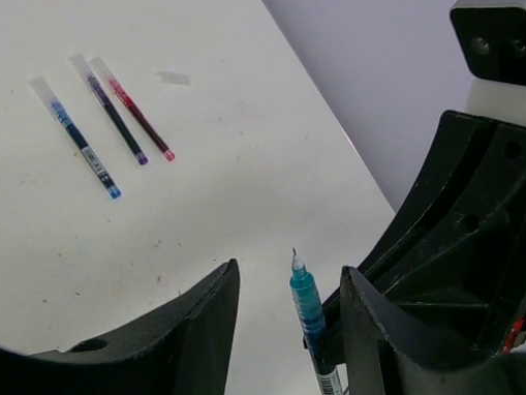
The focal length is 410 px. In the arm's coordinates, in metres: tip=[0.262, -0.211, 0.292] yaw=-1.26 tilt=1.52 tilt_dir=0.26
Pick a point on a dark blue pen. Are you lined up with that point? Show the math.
Dark blue pen: pixel (78, 61)
Spot straight below the gripper: (289, 273)
Offset right in the image ≈ -0.107 m
Offset up in the image ≈ 0.337 m
Image right, in the arm's axes = (cos(yaw), sin(yaw)) = (cos(-1.26), sin(-1.26)) = (0.306, -0.952)
Image up, in the arm's axes = (-sin(yaw), cos(yaw)) = (0.952, 0.306)
Move = offset right × image right + offset up × image up = -0.107 × (0.306, -0.952) + 0.337 × (0.952, 0.306) = (0.288, 0.205) m
New position = tip + move = (0.262, -0.211) + (0.288, 0.205) = (0.550, -0.006) m
Distance to move = √(0.288² + 0.205²) = 0.354 m
Lined up (within 0.02 m)? 0.354 ≥ 0.02, so no
